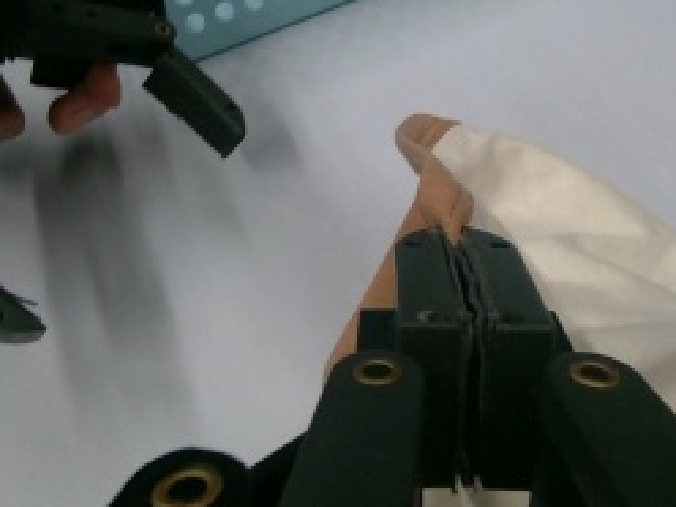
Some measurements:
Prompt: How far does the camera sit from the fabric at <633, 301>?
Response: 186 mm.

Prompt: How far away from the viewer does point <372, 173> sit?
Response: 247 mm.

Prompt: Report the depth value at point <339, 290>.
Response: 220 mm.

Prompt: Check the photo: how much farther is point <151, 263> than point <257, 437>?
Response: 47 mm.

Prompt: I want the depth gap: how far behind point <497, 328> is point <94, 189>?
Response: 199 mm.

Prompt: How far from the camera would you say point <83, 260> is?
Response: 252 mm.

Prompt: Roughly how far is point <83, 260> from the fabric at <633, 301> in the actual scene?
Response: 211 mm.

